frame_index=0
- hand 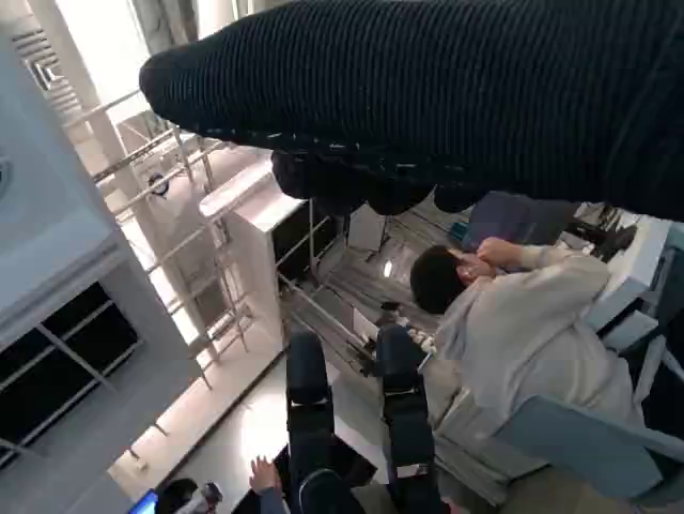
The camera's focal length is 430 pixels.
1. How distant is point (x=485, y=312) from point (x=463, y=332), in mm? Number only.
81
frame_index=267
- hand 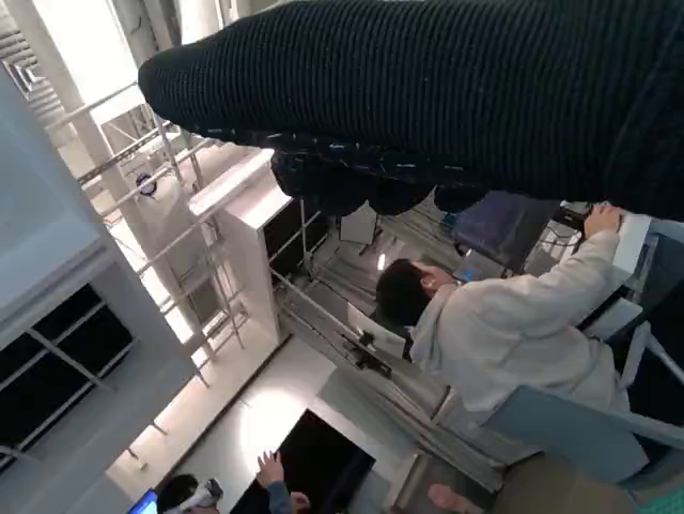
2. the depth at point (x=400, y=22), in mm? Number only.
65
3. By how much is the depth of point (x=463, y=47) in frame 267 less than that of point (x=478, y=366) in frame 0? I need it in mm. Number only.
1021
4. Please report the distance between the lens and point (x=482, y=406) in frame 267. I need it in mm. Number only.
1093
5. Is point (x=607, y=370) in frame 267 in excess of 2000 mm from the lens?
nope
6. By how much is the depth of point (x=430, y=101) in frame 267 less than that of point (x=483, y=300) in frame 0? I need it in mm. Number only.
1002
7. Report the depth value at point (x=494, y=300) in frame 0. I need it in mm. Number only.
1051
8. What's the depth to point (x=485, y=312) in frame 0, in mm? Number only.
1055
